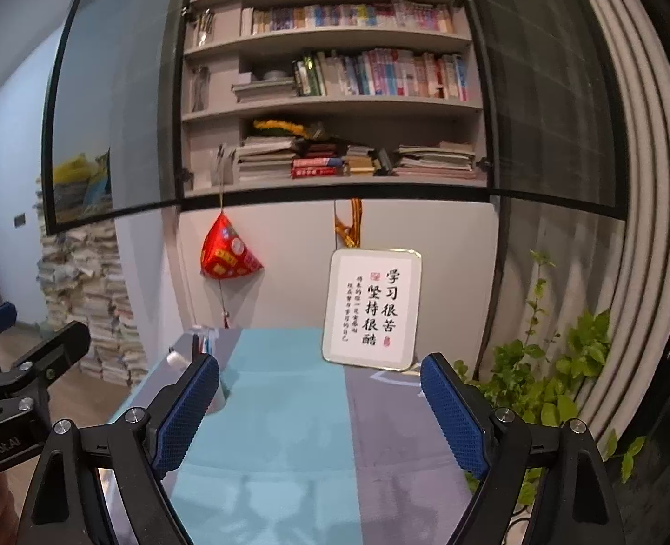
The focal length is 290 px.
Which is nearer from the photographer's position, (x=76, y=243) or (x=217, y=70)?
(x=217, y=70)

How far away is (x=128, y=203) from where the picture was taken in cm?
75.9

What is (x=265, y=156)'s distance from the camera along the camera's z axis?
84.9 centimetres

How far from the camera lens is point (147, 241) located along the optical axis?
2.628ft

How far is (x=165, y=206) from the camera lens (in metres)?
0.76

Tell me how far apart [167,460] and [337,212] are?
0.81 metres

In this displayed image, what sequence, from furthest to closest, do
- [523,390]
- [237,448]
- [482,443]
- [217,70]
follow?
[217,70] → [523,390] → [237,448] → [482,443]

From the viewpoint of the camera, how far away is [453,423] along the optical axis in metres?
0.08

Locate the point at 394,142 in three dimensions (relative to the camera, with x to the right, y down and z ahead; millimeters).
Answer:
(234, -505, 1023)

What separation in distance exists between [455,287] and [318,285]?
0.46 metres

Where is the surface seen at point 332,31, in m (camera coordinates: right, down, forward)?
(0.003, -0.798, 0.703)

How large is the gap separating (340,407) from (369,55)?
1078 mm

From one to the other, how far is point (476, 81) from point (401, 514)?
1.12m

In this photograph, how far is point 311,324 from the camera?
3.108 feet

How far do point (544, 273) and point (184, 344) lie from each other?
1.01 metres

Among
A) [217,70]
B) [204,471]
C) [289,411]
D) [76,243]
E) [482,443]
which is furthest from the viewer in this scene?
[76,243]

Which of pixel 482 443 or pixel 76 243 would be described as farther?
pixel 76 243

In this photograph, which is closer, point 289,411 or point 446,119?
point 289,411

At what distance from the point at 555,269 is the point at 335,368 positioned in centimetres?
65.1

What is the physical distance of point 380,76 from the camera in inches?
32.97

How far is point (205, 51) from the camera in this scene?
2.327 ft

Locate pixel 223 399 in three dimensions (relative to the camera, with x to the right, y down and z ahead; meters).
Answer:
(-0.198, 0.228, 0.452)

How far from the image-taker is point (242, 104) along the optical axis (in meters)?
0.77
